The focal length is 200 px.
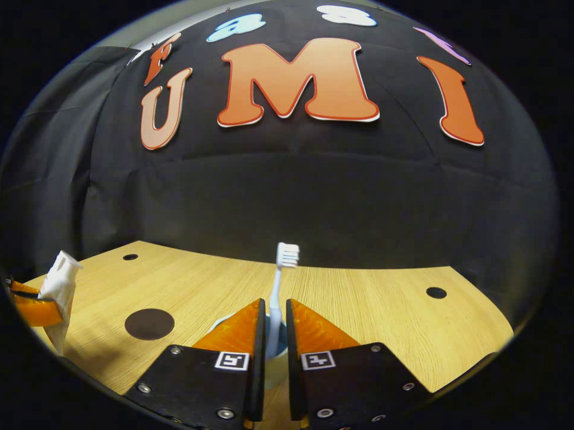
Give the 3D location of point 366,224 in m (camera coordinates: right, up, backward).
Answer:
(0.190, -0.024, -0.427)

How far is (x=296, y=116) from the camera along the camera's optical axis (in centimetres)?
38.2

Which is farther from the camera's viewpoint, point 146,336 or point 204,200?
point 204,200

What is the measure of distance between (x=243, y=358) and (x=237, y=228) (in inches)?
18.87

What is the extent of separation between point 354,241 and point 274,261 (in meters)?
0.233

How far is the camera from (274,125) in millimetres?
403

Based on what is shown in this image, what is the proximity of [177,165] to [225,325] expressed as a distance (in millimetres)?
575

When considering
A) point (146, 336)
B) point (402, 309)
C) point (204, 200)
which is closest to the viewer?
point (146, 336)

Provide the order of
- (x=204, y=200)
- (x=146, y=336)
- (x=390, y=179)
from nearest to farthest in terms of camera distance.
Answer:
(x=146, y=336) < (x=390, y=179) < (x=204, y=200)

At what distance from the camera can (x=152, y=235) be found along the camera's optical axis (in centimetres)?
63.9

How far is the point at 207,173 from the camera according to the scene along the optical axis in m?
0.490

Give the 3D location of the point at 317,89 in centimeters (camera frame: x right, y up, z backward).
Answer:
(7.7, 32.3, -34.2)

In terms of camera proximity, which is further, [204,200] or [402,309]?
[204,200]

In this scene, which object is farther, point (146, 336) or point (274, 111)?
point (274, 111)

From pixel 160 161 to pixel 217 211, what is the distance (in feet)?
0.974

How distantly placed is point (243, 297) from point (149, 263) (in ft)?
1.159

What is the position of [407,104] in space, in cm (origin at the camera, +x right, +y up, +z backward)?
(28.0, 28.3, -29.8)

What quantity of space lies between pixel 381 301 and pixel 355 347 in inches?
13.40

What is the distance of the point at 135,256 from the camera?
0.496 metres

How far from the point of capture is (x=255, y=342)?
0.254 ft

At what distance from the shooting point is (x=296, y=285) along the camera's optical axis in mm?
416

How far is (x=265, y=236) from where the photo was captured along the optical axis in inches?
19.99

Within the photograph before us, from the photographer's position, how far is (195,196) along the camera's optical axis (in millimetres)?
524
